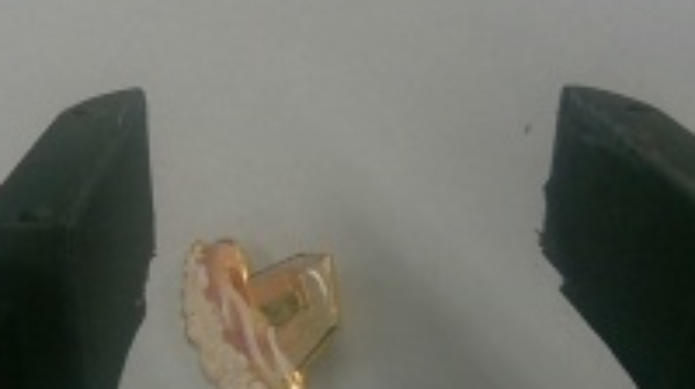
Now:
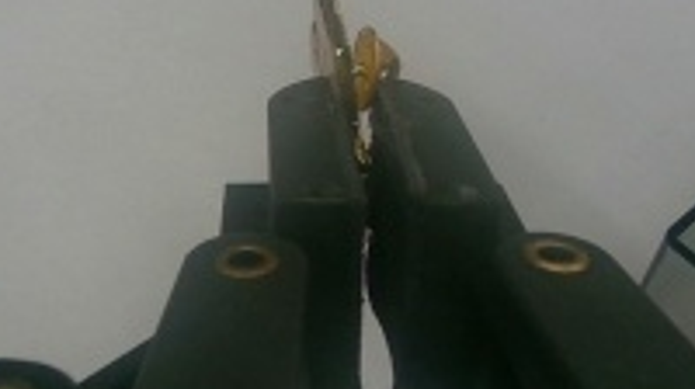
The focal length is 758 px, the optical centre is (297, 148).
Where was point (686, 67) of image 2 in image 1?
out of view
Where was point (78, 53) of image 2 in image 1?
[45, 21]
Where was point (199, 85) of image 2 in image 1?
[205, 53]
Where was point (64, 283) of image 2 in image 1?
hidden
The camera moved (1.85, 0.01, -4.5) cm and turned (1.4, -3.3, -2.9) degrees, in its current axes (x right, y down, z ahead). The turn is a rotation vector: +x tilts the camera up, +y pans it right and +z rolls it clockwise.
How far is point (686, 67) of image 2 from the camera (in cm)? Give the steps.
In image 1: out of view, so can't triangulate
Depth ≈ 20.5 cm
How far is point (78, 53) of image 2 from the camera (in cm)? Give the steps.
In image 1: (45, 21)
Lens distortion: small
Without the rotation = (45, 21) rotated by (-1.4, 3.3, 2.9) degrees = (100, 31)
Shift in x = 100 − 78 = 22 px
Pixels from centre = 100 − 297 = -197 px
Depth = (focal length × move right − pixels from centre × move ahead) ÷ shift = (758 × 1.85 − (-197) × (-4.5)) ÷ 22 = (1402.3 − 886.5) ÷ 22 = 515.8 ÷ 22 = 23.4 cm
